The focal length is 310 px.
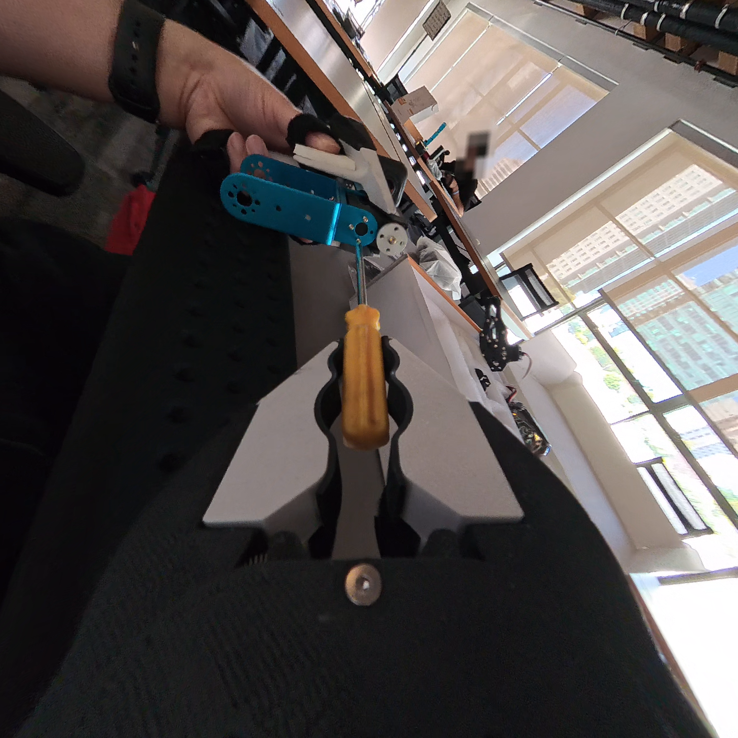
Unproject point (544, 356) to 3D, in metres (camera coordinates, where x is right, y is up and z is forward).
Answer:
(0.325, 0.022, 0.573)

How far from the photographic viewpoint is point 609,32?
3.829m

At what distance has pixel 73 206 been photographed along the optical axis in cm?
89.3

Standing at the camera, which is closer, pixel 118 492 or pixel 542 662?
pixel 542 662

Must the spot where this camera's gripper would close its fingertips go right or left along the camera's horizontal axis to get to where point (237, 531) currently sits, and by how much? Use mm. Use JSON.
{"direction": "left", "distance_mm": 25}

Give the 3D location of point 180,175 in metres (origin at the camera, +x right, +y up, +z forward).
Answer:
(-0.138, 0.142, 0.228)

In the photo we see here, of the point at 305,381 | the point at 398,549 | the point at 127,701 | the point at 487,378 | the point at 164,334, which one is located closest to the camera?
the point at 127,701

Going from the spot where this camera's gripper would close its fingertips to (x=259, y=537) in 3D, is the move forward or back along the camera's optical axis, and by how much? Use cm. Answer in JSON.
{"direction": "back", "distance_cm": 9.1}

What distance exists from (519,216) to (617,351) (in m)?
2.065

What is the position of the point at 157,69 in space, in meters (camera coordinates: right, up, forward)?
(-0.143, 0.202, 0.209)

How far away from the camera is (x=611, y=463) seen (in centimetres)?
60.7

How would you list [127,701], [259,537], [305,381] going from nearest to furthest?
[127,701], [259,537], [305,381]

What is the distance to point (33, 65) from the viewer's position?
0.195 m

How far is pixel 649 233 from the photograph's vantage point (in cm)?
316.9

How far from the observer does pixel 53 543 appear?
98 millimetres

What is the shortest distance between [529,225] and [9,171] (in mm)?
4563

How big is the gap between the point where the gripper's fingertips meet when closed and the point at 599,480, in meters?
0.650

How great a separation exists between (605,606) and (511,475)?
0.026 metres

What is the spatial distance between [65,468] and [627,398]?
3.875 metres

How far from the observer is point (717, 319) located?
2.696 meters

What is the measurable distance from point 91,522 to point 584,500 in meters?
0.522

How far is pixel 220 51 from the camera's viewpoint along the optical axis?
0.218 meters

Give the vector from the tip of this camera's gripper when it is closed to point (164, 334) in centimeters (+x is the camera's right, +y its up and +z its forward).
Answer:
(-10.0, 0.4, 0.1)

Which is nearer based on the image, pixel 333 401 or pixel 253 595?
pixel 253 595

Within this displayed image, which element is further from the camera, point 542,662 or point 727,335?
point 727,335

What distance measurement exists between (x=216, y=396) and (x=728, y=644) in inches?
152.71

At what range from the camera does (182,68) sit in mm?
213
